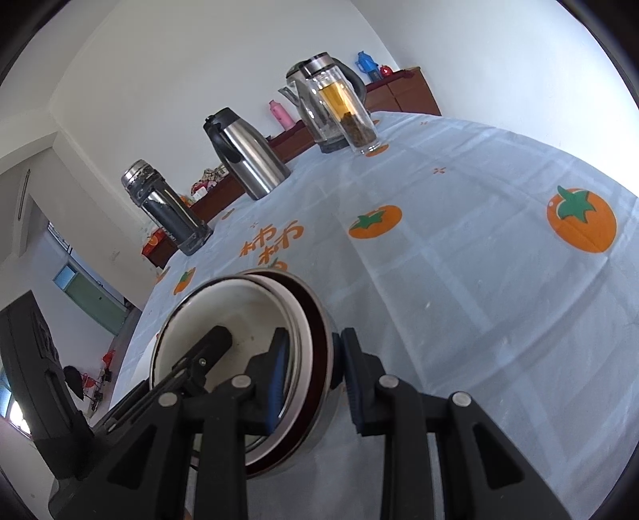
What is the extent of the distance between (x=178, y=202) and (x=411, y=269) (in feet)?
2.056

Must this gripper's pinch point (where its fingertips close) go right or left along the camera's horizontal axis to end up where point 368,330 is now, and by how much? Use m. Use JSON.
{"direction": "right", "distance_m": 0.041}

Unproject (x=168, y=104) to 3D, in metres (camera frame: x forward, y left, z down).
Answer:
(1.825, 1.552, -1.828)

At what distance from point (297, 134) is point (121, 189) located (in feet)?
7.736

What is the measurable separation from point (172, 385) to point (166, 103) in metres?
2.974

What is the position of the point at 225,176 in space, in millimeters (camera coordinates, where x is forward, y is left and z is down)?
(2199, 863, -967)

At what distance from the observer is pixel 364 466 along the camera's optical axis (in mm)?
109

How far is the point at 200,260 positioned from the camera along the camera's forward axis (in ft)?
1.883

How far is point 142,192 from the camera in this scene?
526 millimetres

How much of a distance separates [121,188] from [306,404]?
11.439 ft

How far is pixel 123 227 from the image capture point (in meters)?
2.551

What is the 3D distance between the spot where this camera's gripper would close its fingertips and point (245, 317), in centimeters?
5.2

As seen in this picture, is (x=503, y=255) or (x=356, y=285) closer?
(x=503, y=255)

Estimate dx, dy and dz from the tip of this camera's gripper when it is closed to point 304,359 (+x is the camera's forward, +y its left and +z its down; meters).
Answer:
(-0.030, 0.004, 0.000)

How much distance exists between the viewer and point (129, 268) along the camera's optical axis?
116.54 inches

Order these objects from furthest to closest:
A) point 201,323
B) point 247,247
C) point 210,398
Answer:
point 247,247 → point 201,323 → point 210,398

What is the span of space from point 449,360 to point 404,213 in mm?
168

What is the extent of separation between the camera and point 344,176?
0.397m

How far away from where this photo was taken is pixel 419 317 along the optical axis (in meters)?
0.160

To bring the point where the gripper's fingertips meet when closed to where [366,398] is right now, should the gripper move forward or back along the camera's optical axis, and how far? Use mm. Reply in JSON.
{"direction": "back", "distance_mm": 57}

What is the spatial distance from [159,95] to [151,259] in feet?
6.328

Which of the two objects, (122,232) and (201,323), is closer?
(201,323)

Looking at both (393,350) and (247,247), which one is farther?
(247,247)

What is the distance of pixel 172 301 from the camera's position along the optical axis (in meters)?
0.504

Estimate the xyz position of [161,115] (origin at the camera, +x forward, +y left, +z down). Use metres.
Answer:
(1.884, 1.651, -1.735)

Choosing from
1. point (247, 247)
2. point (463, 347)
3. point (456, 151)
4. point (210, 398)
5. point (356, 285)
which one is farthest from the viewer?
point (247, 247)

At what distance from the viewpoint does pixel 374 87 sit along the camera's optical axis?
5.642 feet
